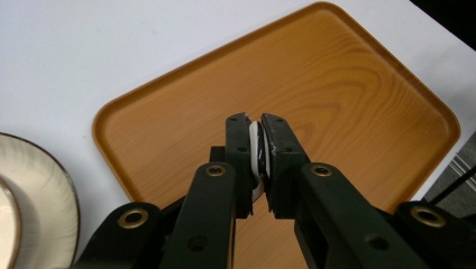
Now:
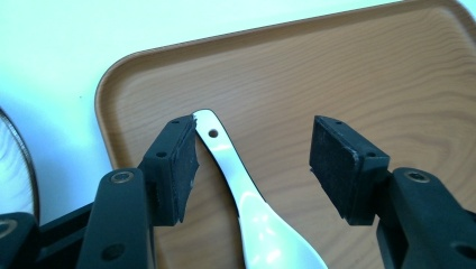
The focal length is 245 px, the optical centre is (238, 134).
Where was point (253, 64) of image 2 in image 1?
[186, 88]
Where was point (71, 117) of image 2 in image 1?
[81, 149]
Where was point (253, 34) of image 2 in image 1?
[181, 69]
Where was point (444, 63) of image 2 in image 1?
[328, 49]
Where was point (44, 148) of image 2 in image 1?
[70, 170]
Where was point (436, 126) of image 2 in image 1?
[327, 94]
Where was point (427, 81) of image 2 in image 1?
[316, 65]
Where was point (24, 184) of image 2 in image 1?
[66, 187]
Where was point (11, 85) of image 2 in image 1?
[43, 139]
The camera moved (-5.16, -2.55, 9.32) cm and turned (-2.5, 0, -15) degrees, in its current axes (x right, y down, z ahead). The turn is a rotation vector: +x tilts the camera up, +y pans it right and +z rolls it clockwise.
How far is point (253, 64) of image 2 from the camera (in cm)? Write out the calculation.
In image 1: (186, 88)
Lens distortion: small
Without the rotation = (186, 88) rotated by (2.5, 0, 15) degrees = (201, 65)
Disparity in x = 201 - 253 = -52 px
Pixels from centre = 201 - 238 = -37 px
Depth = (focal length * move right - pixels from centre * move ahead) / disparity = (245 * (-5.16) - (-37) * 9.32) / (-52) = (-1264.2 - (-344.84)) / (-52) = -919.36 / (-52) = 17.7 cm
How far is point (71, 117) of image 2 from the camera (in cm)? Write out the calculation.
In image 1: (81, 149)
Lens distortion: small
Without the rotation = (81, 149) rotated by (2.5, 0, 15) degrees = (84, 97)
Disparity in y = 97 - 117 = -20 px
Pixels from centre = 97 - 134 = -37 px
Depth = (focal length * move down - pixels from centre * move ahead) / disparity = (245 * (-2.55) - (-37) * 9.32) / (-20) = (-624.75 - (-344.84)) / (-20) = -279.91 / (-20) = 14.0 cm
